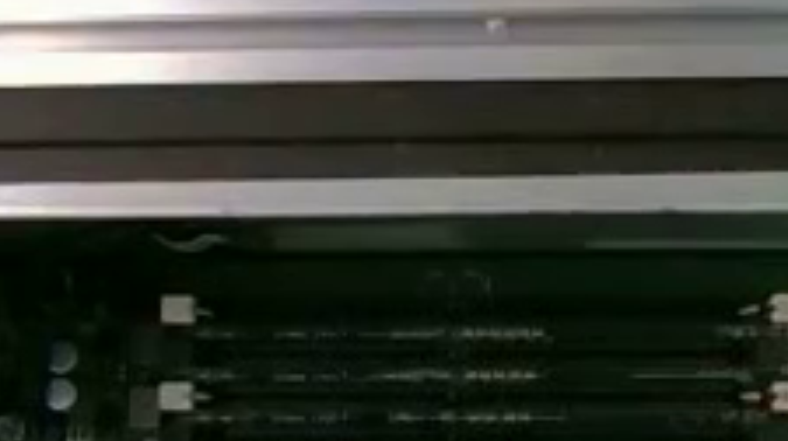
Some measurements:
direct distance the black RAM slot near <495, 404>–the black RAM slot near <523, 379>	0.9 cm.
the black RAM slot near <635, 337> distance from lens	33.5 cm.
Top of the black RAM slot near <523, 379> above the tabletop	2.4 cm.
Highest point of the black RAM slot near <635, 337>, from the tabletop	2.4 cm.
